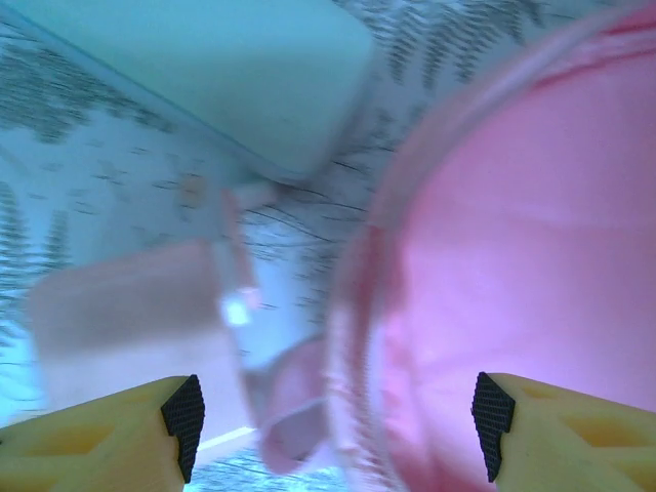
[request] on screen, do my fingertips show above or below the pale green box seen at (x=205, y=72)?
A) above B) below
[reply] B
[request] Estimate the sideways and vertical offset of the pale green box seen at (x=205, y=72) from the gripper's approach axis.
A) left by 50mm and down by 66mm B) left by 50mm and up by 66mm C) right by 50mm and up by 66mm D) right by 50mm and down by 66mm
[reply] B
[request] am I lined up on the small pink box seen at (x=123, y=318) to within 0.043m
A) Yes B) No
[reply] B
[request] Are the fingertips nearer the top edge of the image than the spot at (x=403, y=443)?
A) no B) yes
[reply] B
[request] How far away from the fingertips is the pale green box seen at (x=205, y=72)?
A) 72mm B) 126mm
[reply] B
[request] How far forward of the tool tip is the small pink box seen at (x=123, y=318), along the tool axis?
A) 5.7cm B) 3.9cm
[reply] B
